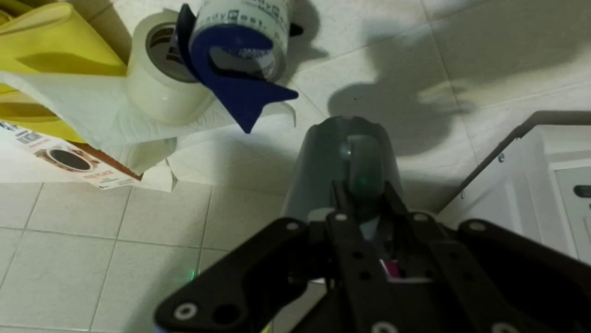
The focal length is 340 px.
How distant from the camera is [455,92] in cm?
27.1

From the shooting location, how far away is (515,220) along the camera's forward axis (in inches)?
11.50

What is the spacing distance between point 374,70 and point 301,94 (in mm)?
64

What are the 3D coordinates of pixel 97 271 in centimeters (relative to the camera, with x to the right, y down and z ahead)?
(-25.3, 13.1, 42.7)

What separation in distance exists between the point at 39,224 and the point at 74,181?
0.066 m

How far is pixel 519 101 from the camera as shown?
276mm

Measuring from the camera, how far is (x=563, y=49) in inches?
8.83

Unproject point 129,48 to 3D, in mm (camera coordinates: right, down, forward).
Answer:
(-125, -88, 252)

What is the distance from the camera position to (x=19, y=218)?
0.437 metres

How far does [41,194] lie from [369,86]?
0.452m

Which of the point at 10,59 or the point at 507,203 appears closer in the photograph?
the point at 10,59

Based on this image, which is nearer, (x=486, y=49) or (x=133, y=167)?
(x=486, y=49)

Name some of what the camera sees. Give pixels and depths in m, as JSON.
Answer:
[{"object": "handle", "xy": [366, 168], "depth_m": 0.150}]

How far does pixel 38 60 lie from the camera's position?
0.219 m

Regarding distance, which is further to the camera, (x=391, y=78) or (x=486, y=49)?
(x=391, y=78)

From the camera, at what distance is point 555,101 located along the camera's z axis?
0.273 metres

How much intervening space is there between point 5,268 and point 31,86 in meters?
0.334

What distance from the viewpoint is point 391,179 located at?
0.574 feet
